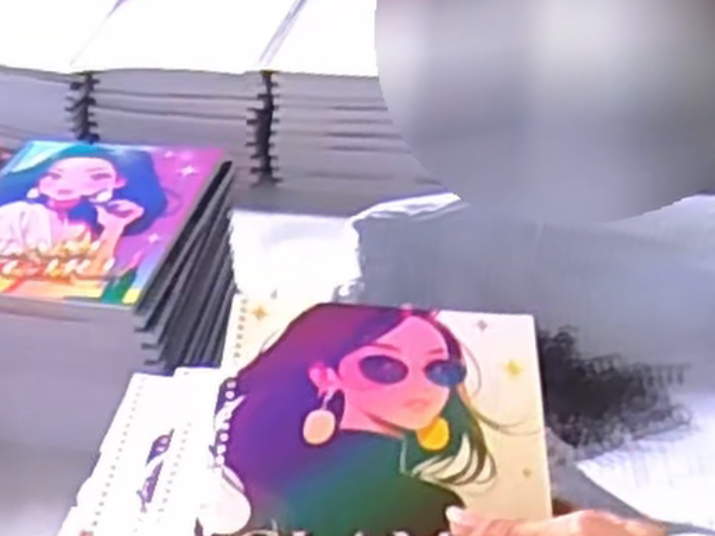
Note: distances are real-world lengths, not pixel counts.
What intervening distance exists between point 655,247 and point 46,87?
510mm

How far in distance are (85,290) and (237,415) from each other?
152mm

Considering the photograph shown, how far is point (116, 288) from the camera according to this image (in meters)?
0.58

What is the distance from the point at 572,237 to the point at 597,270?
0.087 feet

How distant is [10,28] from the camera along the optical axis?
929mm

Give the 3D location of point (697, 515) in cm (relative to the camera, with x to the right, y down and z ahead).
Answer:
(17.9, 13.4, 60.4)

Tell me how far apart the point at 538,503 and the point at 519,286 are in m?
0.28

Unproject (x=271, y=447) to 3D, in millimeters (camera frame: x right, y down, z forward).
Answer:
(-38, 79, 466)

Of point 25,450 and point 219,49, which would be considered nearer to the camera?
point 25,450

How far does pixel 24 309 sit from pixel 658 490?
0.37 meters

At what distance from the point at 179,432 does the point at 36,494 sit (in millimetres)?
147

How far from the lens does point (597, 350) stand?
72.1 centimetres

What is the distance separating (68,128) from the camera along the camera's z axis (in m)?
0.92

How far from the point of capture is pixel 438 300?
0.73 metres

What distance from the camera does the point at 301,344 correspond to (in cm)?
51.1

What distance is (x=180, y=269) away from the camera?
0.63 m

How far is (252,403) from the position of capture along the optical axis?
0.48 m

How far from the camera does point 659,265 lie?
0.71 metres

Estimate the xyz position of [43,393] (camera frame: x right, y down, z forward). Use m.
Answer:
(-0.186, 0.074, 0.611)

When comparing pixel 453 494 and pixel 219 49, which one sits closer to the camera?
pixel 453 494

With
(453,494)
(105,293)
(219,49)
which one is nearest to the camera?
(453,494)

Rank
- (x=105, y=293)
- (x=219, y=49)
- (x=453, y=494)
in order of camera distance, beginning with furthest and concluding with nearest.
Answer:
(x=219, y=49) > (x=105, y=293) > (x=453, y=494)
